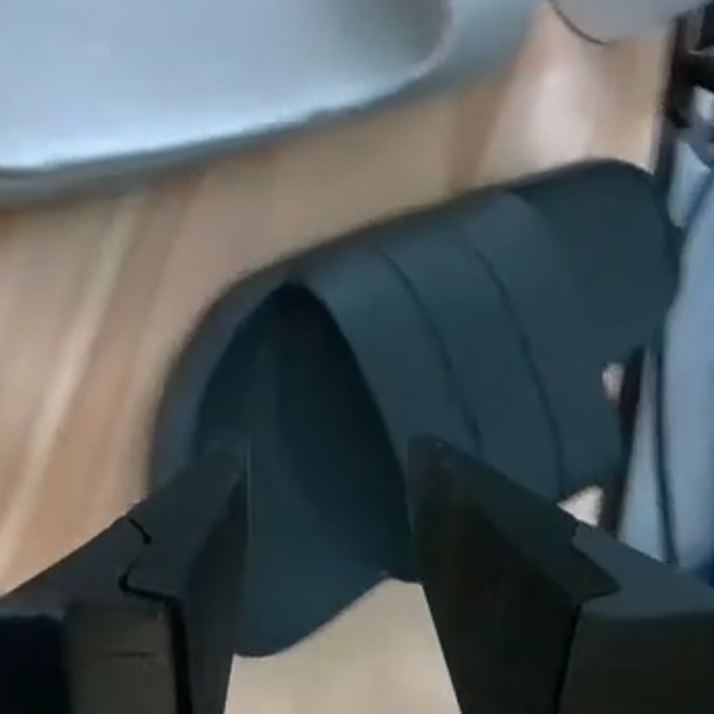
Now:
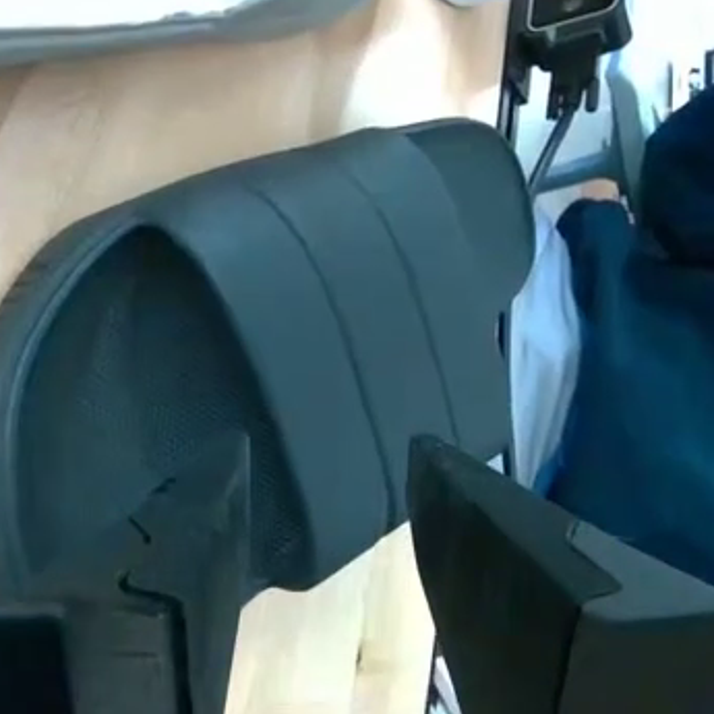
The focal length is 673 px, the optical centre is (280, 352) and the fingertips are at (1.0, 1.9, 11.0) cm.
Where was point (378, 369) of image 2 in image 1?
[489, 401]
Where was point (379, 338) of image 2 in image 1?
[491, 374]
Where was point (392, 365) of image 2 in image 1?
[503, 397]
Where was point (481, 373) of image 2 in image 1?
[590, 409]
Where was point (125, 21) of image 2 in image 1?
[278, 124]
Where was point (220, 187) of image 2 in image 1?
[352, 248]
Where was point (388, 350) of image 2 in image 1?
[499, 385]
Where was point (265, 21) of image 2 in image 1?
[401, 100]
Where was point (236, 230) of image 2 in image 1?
[362, 286]
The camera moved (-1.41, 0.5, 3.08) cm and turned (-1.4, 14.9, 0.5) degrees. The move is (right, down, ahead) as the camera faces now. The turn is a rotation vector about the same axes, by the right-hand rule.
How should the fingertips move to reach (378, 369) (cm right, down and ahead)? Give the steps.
In image 1: (489, 401)
Lens distortion: small
Corrected for the turn = (489, 401) rotated by (1.4, -14.9, -0.5) degrees = (308, 382)
Disparity in x = 308 - 378 = -70 px
Pixels from centre = 308 - 280 = 28 px
Depth = (focal length * move right - pixels from centre * move ahead) / disparity = (673 * (-1.41) - 28 * 3.08) / (-70) = (-948.93 - 86.24) / (-70) = -1035.17 / (-70) = 14.8 cm
Right of the camera = (x - centre x) * depth / focal length = (378 - 280) * 14.8 / 673 = 2.2 cm
Down from the camera = (y - centre y) * depth / focal length = (369 - 352) * 14.8 / 673 = 0.4 cm
Offset = (right, down, depth) - fingertips = (2.2, 0.4, 14.8) - (1.0, 1.9, 11.0) = (1.2, -1.5, 3.8) cm
Between the fingers? no
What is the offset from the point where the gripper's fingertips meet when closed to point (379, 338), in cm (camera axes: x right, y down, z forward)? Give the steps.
In image 1: (491, 374)
Lens distortion: small
Corrected for the turn = (491, 374) rotated by (1.4, -14.9, -0.5) degrees = (310, 356)
Disparity in x = 310 - 379 = -69 px
Pixels from centre = 310 - 280 = 30 px
Depth = (focal length * move right - pixels from centre * move ahead) / disparity = (673 * (-1.41) - 30 * 3.08) / (-69) = (-948.93 - 92.4) / (-69) = -1041.33 / (-69) = 15.1 cm
Right of the camera = (x - centre x) * depth / focal length = (379 - 280) * 15.1 / 673 = 2.2 cm
Down from the camera = (y - centre y) * depth / focal length = (338 - 352) * 15.1 / 673 = -0.3 cm
Offset = (right, down, depth) - fingertips = (2.2, -0.3, 15.1) - (1.0, 1.9, 11.0) = (1.2, -2.2, 4.1) cm
Between the fingers? no
